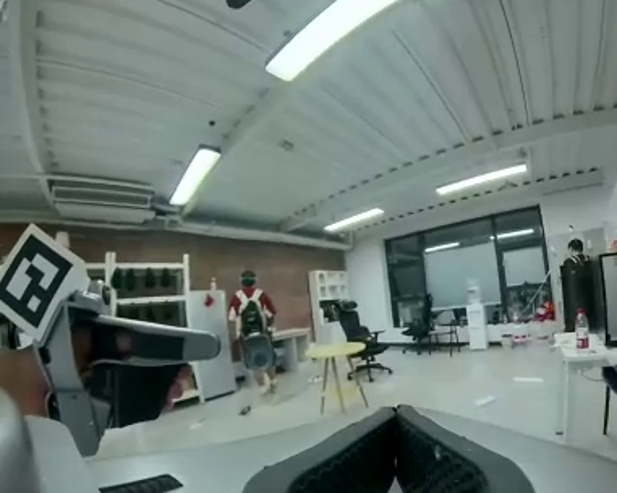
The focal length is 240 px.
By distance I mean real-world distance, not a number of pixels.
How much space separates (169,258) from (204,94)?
108.84 inches

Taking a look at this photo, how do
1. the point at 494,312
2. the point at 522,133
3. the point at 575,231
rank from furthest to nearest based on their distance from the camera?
1. the point at 494,312
2. the point at 575,231
3. the point at 522,133

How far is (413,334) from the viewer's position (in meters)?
4.101

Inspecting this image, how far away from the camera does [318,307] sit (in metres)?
5.090

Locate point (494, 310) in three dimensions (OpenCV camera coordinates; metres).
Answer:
(3.322, 1.095, 3.451)

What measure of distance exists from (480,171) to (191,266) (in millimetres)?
4755

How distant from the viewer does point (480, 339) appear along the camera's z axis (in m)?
3.219

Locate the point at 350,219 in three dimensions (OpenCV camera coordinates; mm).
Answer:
(676, -451, 4059)

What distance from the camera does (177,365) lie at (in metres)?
0.194

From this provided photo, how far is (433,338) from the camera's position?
159.14 inches

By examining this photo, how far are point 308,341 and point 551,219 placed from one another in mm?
4955

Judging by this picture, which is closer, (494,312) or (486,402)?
(486,402)

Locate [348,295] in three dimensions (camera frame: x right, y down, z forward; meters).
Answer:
(0.920, 1.152, 5.646)

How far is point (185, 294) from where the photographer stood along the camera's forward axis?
11.094 feet

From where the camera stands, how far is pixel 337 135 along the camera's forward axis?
2604 mm

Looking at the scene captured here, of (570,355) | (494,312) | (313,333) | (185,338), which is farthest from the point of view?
(313,333)

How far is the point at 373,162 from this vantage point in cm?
308.5

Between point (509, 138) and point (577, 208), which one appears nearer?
point (509, 138)

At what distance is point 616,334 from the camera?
487 mm

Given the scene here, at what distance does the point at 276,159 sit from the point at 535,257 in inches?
171.80

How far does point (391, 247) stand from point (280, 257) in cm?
235.9

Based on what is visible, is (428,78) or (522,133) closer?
(428,78)

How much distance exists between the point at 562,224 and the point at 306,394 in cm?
480.3
